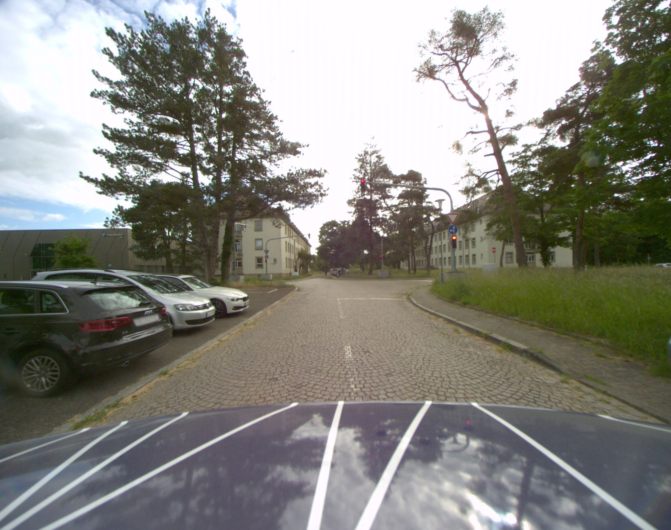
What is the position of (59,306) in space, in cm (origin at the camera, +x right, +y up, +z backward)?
(-361, -55, -349)

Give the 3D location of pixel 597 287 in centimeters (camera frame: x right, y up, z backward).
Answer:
(573, -50, -549)

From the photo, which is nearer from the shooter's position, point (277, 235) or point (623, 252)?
point (277, 235)

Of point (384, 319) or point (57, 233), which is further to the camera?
point (57, 233)

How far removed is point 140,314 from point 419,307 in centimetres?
914

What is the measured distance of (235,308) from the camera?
28.5 ft

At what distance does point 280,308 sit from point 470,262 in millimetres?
55728

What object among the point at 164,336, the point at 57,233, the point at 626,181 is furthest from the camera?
the point at 57,233

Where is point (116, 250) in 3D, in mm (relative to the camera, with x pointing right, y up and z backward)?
(-40890, 2697, -49709)

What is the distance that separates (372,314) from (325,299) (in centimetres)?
500

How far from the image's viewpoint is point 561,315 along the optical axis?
18.7ft

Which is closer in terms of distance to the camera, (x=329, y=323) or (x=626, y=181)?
(x=329, y=323)

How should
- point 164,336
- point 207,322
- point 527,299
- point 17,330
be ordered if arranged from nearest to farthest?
point 17,330 < point 164,336 < point 207,322 < point 527,299

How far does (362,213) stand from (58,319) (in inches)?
1758

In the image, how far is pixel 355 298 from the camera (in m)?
14.3

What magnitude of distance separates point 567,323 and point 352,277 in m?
36.2

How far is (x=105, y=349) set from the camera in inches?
137

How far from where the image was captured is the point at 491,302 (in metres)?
8.41

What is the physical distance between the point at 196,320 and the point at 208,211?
438 inches

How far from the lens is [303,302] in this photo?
13635mm

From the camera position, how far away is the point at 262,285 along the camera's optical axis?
73.6 feet

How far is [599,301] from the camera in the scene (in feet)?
19.0

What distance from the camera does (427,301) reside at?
12.0 meters
